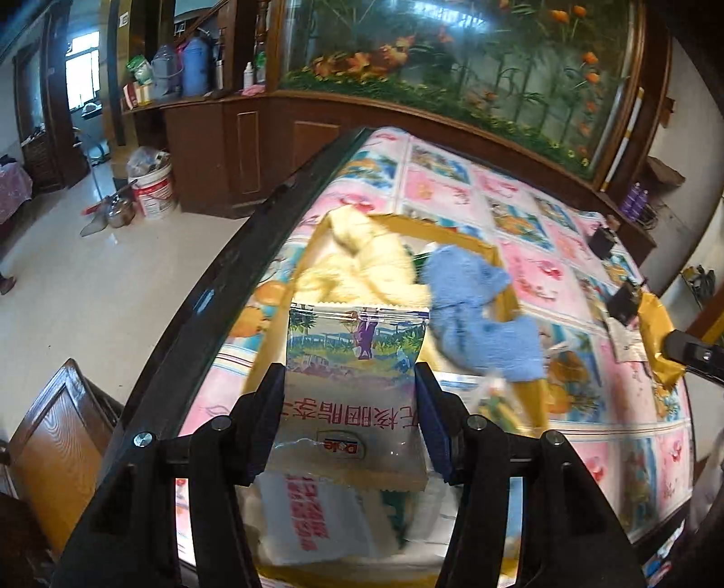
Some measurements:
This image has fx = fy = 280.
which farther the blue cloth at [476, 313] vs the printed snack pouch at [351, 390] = blue cloth
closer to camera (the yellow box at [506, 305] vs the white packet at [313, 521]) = white packet
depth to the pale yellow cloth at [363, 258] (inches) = 8.0
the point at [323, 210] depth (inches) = 12.9
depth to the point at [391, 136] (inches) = 21.2
